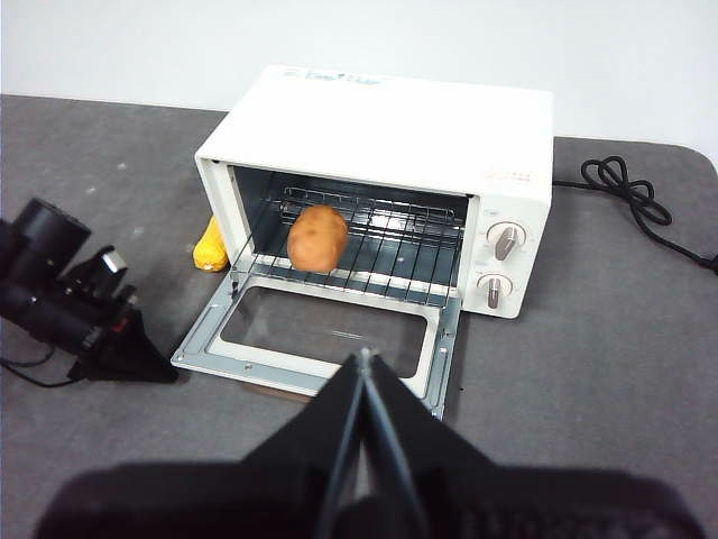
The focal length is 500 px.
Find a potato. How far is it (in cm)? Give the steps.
Pixel: (316, 238)
Edge pixels: (309, 271), (326, 205)
Apparent size = sqrt((326 - 309)^2 + (271 - 205)^2) = 68 px
True size ≈ 7.7 cm
Depth = focal length * true size / apparent size = 500 * 7.7 / 68 = 56.6 cm
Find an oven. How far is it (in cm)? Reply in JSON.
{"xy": [394, 111], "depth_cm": 56.8}
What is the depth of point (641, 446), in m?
0.508
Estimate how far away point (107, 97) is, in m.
1.002
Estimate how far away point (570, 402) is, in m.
0.543
